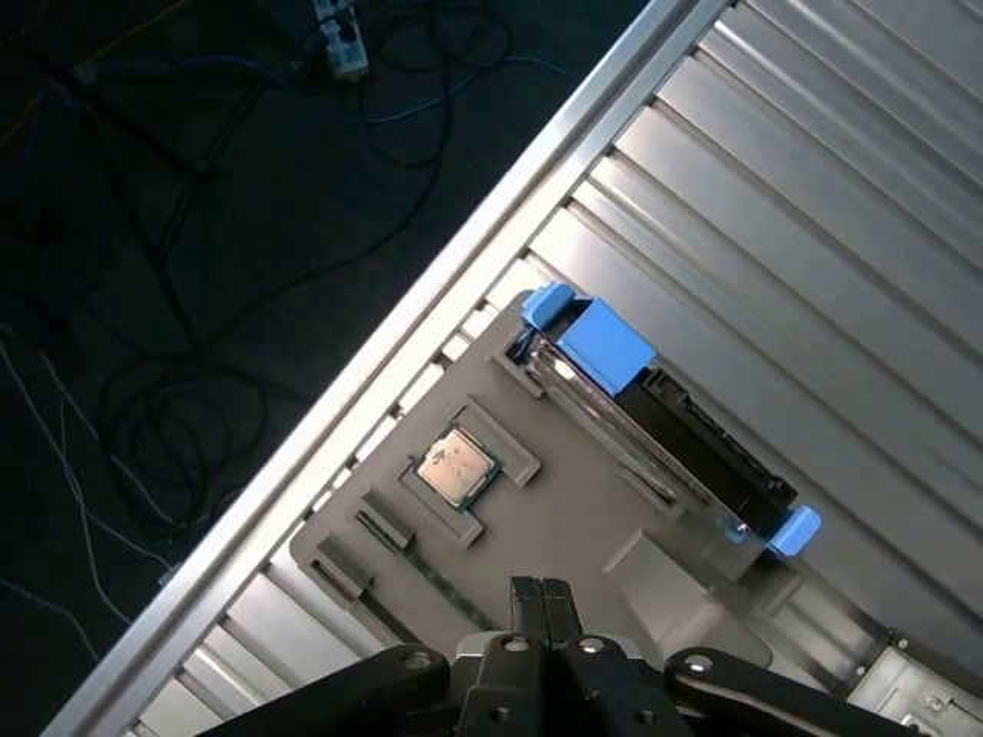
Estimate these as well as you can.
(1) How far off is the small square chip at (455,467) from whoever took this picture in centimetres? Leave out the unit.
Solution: 33.2
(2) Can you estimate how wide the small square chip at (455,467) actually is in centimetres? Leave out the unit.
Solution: 3.6
